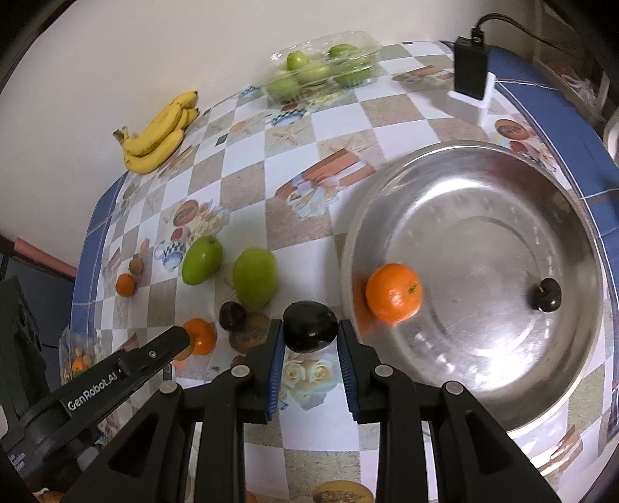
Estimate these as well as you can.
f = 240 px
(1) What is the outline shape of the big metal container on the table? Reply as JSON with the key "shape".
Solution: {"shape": "round"}
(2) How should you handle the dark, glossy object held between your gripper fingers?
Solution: Keep a gentle, steady grip so that its smooth surface doesn't slip or get crushed.
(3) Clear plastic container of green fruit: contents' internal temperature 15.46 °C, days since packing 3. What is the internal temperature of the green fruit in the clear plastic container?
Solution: The internal temperature of the fruit is 15.46 °C.
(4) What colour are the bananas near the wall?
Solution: Yellow
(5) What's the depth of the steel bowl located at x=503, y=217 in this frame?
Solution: 6in
